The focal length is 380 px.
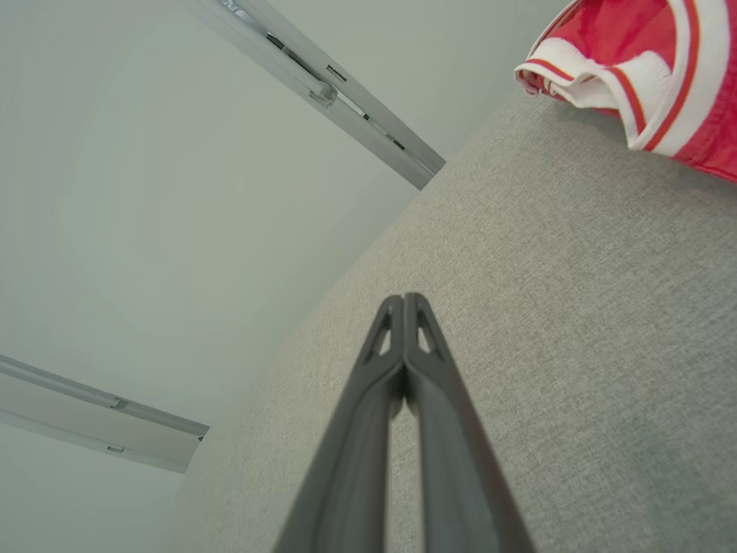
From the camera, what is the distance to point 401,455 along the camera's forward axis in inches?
8.76

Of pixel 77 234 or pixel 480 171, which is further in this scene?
pixel 77 234

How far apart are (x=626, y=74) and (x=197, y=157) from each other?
681 millimetres

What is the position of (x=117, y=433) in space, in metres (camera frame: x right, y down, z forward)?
(-0.676, 0.424, 1.037)

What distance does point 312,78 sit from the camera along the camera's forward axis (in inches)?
24.15

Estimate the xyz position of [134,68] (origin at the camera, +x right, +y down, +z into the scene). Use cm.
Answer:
(-36.0, -32.1, 59.0)

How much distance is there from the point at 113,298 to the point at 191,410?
43.4 cm

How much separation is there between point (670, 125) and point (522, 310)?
4.16 inches

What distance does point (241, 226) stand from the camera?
765 mm

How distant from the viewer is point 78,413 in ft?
3.294

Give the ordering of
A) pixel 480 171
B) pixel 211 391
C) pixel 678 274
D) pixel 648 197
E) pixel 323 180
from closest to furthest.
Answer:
pixel 678 274 → pixel 648 197 → pixel 480 171 → pixel 323 180 → pixel 211 391

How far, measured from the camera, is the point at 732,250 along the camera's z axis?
13.3 centimetres

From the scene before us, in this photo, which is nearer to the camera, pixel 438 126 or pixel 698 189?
pixel 698 189

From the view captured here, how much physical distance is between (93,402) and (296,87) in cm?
100.3

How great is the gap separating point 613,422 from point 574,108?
212mm

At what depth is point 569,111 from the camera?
0.255 meters

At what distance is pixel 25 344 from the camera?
3.012ft

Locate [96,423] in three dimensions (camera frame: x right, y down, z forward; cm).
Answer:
(-71.7, 38.9, 101.7)

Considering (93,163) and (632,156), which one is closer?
(632,156)

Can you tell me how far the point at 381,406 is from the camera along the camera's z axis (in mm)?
70

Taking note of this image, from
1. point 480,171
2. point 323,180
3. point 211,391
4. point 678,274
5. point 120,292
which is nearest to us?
point 678,274

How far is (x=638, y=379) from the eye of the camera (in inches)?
5.54

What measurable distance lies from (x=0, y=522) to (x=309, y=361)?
942 millimetres
